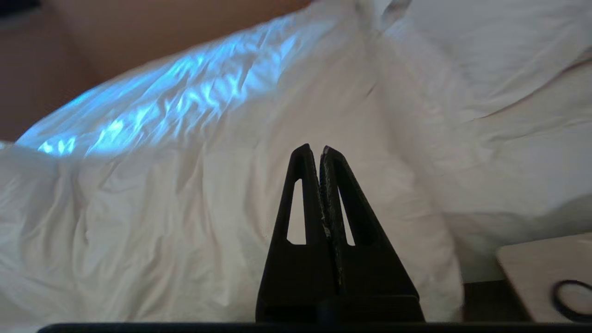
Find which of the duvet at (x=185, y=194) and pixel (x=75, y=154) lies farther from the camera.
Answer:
pixel (x=75, y=154)
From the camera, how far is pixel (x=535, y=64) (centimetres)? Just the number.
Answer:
53.1
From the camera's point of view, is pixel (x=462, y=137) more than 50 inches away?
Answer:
Nope
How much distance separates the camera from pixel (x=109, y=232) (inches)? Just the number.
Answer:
26.8
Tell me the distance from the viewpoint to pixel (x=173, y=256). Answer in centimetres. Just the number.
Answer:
62.6
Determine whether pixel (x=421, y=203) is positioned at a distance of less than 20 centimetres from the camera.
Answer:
Nope
